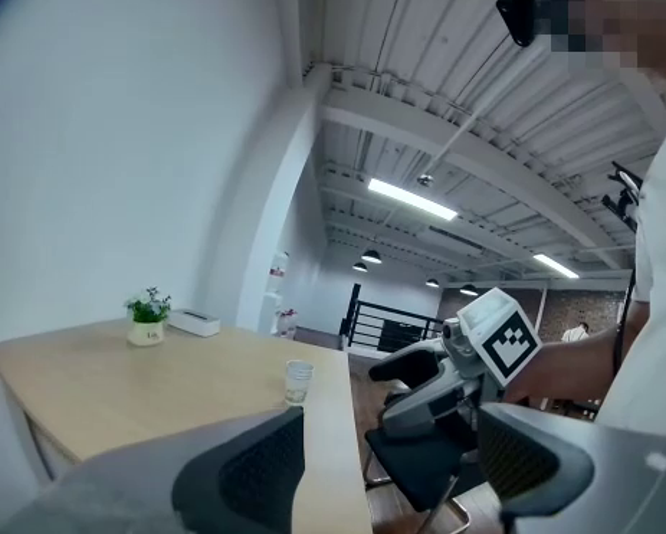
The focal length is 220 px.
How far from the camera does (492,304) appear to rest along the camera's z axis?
186 millimetres

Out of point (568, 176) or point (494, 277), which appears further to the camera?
point (494, 277)

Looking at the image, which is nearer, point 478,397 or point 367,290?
point 478,397

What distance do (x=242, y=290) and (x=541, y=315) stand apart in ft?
17.11

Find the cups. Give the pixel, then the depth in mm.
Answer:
[298,379], 527 mm

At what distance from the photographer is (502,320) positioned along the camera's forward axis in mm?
157

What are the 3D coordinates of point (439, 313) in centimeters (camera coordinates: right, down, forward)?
(244.7, 105.3, 453.8)

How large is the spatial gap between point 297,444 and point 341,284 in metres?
4.70

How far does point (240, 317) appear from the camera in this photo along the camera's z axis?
4.912 ft

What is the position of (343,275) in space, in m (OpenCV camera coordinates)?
(0.215, 0.187, 4.801)

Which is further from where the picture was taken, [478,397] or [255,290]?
[255,290]

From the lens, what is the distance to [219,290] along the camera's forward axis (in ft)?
4.79

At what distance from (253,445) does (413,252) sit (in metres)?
4.97

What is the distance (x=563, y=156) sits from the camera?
1351mm

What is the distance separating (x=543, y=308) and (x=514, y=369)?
16.952 ft

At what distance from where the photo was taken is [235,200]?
1.49m

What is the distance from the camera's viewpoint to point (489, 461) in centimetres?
6.5

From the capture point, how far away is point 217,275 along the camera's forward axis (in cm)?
146.5
